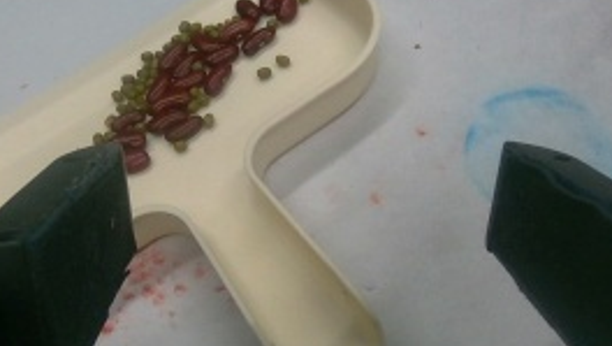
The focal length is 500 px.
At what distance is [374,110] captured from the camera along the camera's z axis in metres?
0.18

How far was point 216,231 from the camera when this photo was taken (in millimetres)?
161

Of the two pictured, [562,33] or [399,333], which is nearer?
[399,333]

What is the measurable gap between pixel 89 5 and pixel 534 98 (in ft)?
0.67

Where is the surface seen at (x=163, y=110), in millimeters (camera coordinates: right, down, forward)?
(-54, -23, 188)

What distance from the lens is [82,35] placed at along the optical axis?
233 mm

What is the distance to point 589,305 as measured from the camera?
3.21 inches

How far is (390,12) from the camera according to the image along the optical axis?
0.20m

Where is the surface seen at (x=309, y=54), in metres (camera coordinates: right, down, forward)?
(0.001, -0.045, 0.198)

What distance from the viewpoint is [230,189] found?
169 mm

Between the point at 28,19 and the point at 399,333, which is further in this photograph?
the point at 28,19

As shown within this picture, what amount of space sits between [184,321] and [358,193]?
0.07 metres

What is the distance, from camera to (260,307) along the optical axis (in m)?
0.14

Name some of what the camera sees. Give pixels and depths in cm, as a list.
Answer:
- handle (293,286): 14.6 cm

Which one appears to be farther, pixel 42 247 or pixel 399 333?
pixel 399 333

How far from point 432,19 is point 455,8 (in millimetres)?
10

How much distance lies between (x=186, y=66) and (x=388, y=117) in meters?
0.08

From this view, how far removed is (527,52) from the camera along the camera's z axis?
18.0 centimetres
